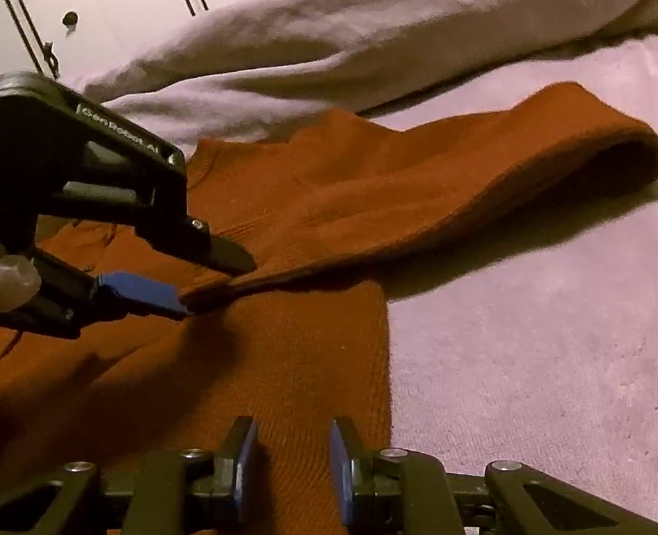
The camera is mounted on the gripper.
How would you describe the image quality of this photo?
Slightly soft and grainy
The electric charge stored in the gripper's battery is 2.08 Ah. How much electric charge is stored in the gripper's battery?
The gripper's battery stores 2.08 Ah of charge.
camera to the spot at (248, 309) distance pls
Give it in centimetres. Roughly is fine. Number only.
22
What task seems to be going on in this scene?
A garment is being folded with grippers.
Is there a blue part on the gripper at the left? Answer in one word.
Yes
